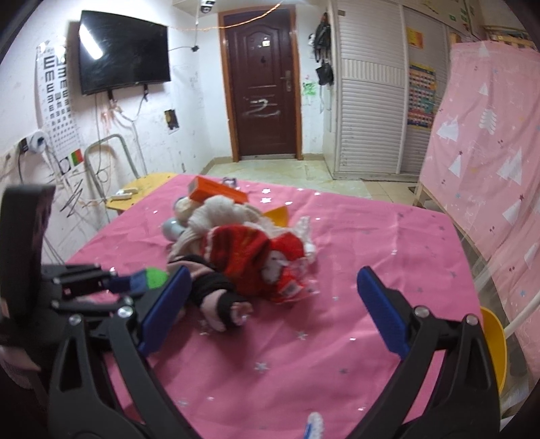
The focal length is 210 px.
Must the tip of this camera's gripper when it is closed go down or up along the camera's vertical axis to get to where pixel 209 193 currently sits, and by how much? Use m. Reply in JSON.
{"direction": "up", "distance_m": 0.061}

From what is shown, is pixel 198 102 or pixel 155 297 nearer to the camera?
pixel 155 297

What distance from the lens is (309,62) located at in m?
1.862

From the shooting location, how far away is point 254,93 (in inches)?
85.67

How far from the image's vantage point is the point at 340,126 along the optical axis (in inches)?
68.30

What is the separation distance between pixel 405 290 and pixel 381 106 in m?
1.966

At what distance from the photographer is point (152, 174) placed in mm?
1059

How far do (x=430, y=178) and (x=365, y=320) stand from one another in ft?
5.250

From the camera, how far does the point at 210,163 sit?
252.7 cm

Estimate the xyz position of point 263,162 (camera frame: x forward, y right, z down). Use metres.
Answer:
(2.538, -0.133, -0.635)

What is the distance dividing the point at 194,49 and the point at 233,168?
1.479 m

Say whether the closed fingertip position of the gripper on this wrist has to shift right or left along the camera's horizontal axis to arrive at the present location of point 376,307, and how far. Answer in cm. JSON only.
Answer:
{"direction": "right", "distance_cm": 4.6}

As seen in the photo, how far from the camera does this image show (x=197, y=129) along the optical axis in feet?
6.945

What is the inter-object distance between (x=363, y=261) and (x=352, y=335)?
95mm

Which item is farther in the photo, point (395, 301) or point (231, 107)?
point (231, 107)

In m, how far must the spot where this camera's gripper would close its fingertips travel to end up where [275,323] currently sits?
0.068

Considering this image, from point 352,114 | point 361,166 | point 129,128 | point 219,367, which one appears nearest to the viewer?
point 219,367

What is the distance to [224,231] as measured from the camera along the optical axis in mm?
201

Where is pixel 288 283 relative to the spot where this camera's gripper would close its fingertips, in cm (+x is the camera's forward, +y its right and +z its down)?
(3.2, 1.0, 2.0)

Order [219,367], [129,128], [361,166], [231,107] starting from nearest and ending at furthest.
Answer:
[219,367] < [129,128] < [361,166] < [231,107]

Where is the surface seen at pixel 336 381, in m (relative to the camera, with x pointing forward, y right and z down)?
(0.110, 0.046, 0.123)

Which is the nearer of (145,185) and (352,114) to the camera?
(145,185)

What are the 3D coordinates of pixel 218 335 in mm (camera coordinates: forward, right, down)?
(152, -48, 105)

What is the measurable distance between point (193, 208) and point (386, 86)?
2017mm

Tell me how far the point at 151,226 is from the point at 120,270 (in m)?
0.097

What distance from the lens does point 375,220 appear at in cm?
27.4

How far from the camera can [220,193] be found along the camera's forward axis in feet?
0.849
